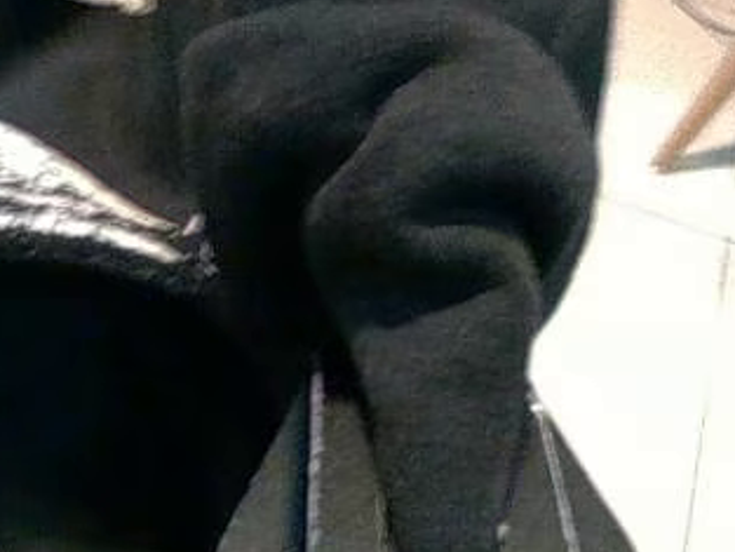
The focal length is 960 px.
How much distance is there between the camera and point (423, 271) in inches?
3.11

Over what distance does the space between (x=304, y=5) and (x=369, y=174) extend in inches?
1.08

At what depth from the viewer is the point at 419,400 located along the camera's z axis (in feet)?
0.25

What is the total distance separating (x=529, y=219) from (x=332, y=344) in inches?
0.82

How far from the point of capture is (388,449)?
0.250 feet

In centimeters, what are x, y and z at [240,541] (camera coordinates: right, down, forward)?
(-1.0, 2.0, 7.3)

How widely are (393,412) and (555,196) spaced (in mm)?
24

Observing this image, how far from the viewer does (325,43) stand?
0.09m

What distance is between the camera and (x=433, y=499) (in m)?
0.07

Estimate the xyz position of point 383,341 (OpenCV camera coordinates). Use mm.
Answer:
(1, 5, 80)

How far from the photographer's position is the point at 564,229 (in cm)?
8.8

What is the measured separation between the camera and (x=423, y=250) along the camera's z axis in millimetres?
78

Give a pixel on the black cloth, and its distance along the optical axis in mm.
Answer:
(393,167), 80 mm

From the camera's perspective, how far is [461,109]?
0.08 m

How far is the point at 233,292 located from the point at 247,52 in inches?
0.97
